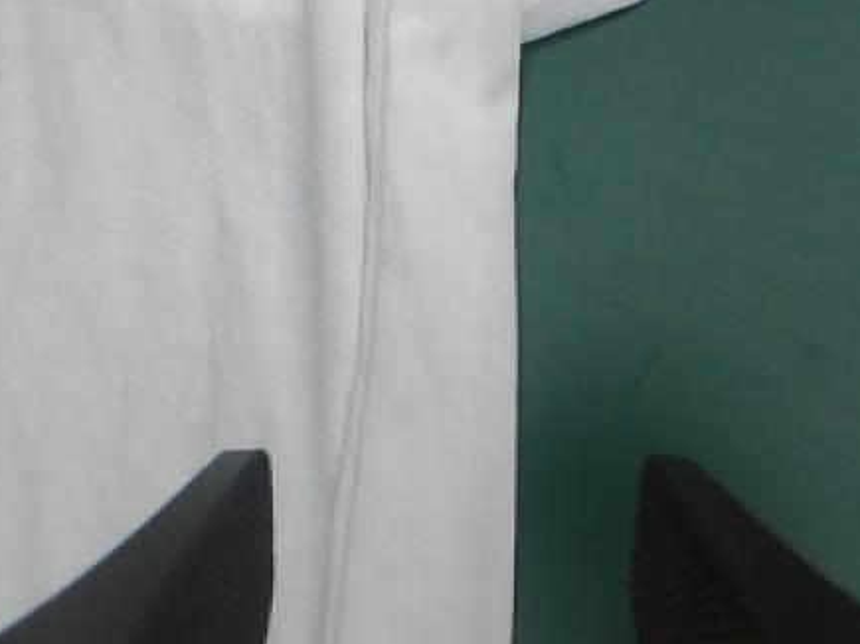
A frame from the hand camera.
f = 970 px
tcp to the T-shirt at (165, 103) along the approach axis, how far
168 mm
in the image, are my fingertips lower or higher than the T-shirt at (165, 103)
lower
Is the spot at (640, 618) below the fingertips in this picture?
yes
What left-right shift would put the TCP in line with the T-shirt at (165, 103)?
79 mm left
